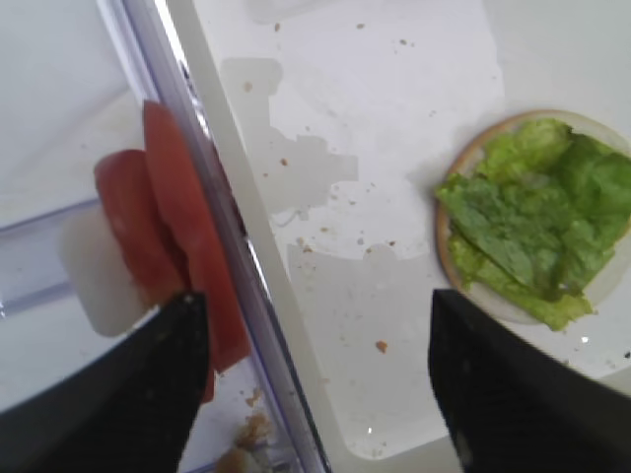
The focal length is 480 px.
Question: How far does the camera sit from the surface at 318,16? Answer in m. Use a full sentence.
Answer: In camera coordinates, the surface at 318,16 has a depth of 0.187 metres.

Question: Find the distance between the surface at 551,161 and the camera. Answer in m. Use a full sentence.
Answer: From the viewpoint of this photo, the surface at 551,161 is 0.193 metres away.

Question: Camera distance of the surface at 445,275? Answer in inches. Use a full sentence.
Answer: Along the camera's viewing axis, the surface at 445,275 is 8.8 inches out.

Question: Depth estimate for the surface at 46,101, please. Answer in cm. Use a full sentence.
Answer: Along the camera's viewing axis, the surface at 46,101 is 18.3 centimetres out.

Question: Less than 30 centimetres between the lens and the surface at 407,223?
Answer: Yes.

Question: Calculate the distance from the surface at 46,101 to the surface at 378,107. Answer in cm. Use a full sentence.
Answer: The real-world distance between the surface at 46,101 and the surface at 378,107 is approximately 12.8 centimetres.

